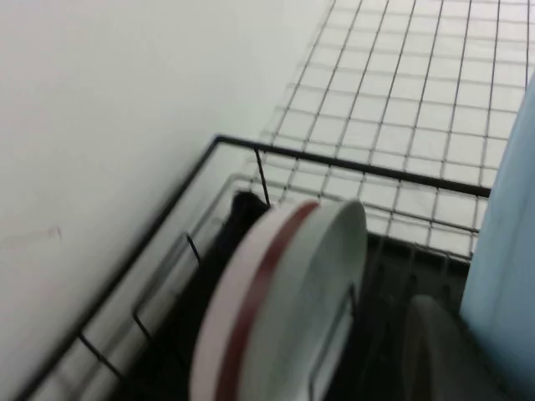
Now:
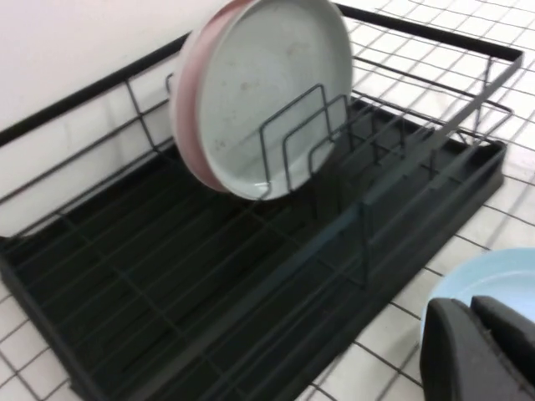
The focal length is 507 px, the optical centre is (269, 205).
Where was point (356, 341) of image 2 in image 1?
out of view
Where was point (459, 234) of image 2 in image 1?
out of view
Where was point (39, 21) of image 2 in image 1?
out of view
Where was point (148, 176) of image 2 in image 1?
out of view
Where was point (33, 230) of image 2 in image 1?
out of view
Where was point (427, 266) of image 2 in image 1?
out of view
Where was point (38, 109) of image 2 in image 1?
out of view
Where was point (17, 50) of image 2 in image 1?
out of view
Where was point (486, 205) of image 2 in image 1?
out of view
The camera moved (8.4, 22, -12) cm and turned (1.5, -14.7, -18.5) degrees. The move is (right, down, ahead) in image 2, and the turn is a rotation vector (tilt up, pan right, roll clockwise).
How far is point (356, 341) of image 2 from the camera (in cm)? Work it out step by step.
Match in image 1: out of view, so can't triangulate
Depth ≈ 40.3 cm
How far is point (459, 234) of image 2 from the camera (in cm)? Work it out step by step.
Match in image 1: out of view, so can't triangulate
Depth ≈ 47.1 cm
